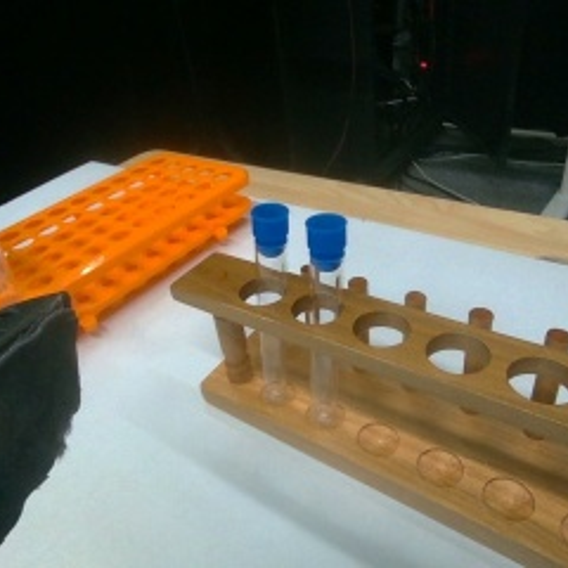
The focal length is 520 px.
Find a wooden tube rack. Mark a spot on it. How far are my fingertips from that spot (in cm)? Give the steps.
Where the fingertips would meet: pixel (313, 322), depth ≈ 11.2 cm
Wooden tube rack: pixel (474, 450), depth ≈ 23.3 cm
Ahead = object depth - fingertip depth = 23.3 - 11.2 = 12.1 cm
Right of the fingertips ≈ 8.3 cm
Down from the fingertips ≈ 6.7 cm
Straight-line distance = √(ahead² + right² + down²) = √(12.1² + 8.3² + 6.7²) = 16.1 cm
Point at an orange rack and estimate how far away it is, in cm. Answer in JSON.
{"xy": [95, 244], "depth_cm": 37.7}
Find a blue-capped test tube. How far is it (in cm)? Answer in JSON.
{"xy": [325, 226], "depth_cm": 19.8}
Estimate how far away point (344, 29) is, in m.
1.395
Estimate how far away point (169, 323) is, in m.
0.366
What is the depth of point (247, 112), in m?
1.621
